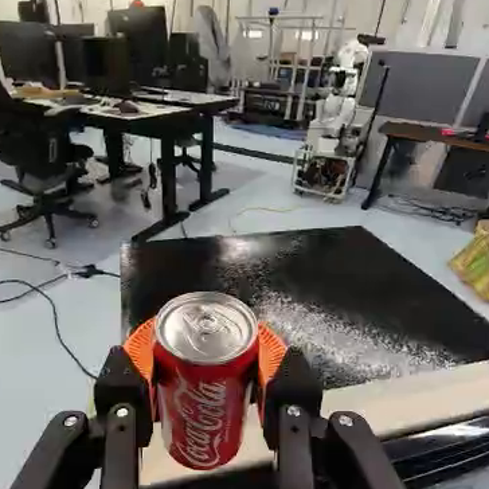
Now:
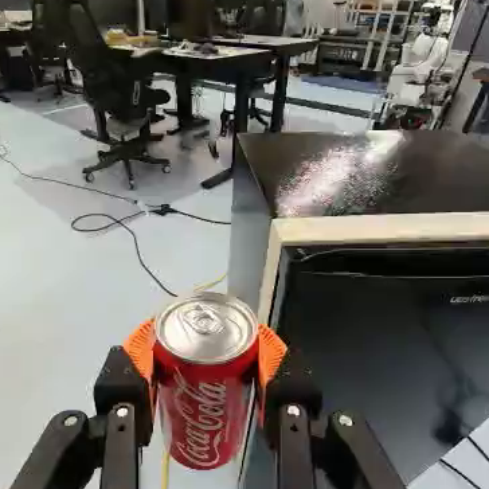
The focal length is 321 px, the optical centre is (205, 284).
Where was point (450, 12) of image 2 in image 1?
[354, 75]
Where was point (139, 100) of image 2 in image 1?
[56, 157]
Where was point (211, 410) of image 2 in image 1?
moved
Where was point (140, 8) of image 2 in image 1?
[60, 62]
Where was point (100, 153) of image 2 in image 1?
[19, 208]
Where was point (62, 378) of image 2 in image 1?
out of view
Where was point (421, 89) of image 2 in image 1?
[335, 142]
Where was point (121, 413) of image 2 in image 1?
on the gripper
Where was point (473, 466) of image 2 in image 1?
out of view
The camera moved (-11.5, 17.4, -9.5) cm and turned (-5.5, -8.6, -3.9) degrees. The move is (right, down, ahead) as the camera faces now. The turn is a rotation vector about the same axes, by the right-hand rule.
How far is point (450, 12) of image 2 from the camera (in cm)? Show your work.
Match in image 1: (354, 75)
Lens distortion: too large to triangulate
Estimated depth ≈ 207.2 cm
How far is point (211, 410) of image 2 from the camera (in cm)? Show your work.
Match in image 1: it moved, so can't triangulate
Estimated depth ≈ 17.4 cm
